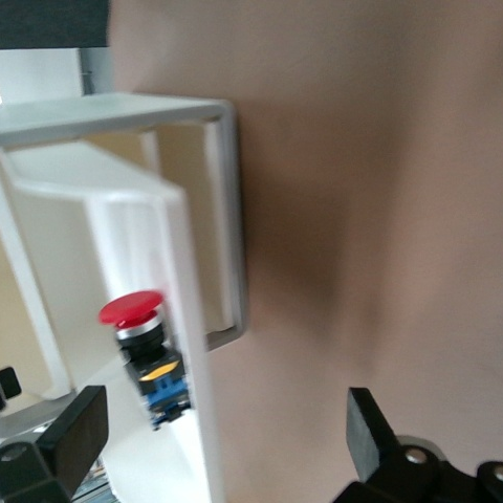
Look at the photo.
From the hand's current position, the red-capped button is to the left.
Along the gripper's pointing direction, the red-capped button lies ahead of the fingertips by 0.11 m.
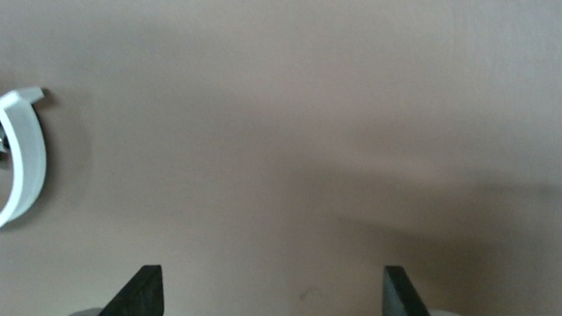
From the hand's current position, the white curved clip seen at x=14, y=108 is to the left.
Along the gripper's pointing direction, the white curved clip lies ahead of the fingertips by 0.12 m.
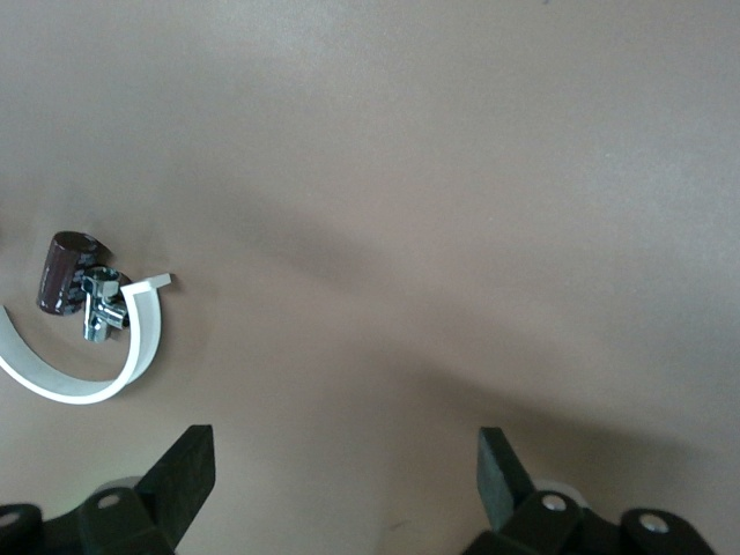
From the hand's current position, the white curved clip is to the left.
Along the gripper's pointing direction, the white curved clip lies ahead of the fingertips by 0.21 m.
